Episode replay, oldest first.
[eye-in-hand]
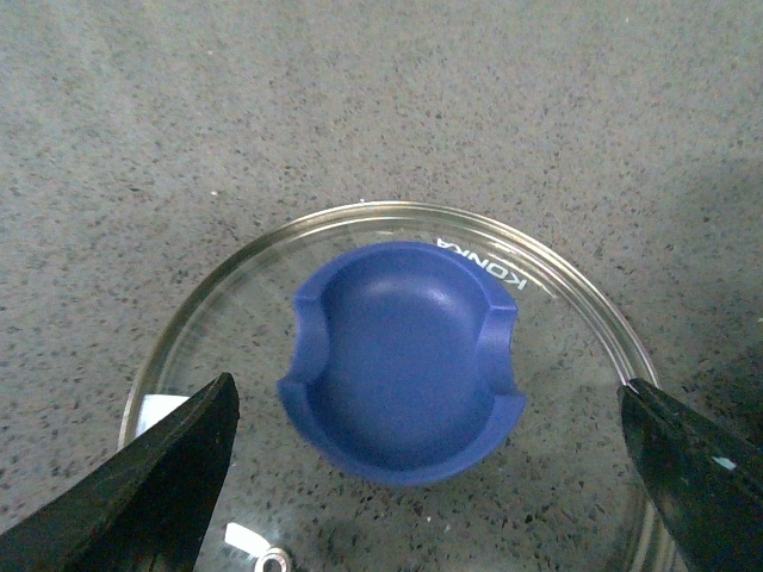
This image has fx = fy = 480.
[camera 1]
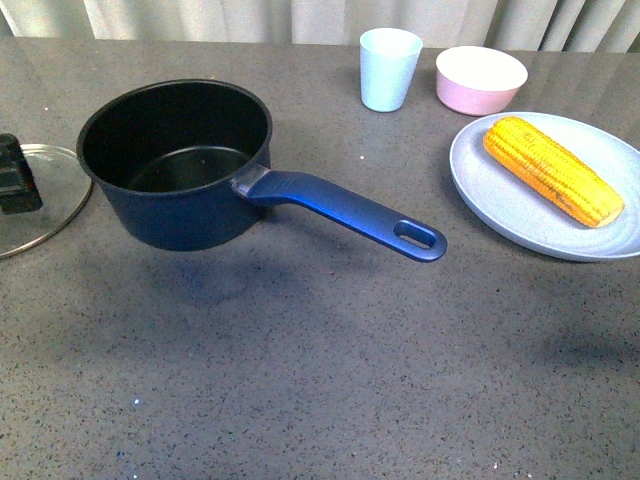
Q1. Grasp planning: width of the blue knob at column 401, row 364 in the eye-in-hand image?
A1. Maybe 4.8 centimetres.

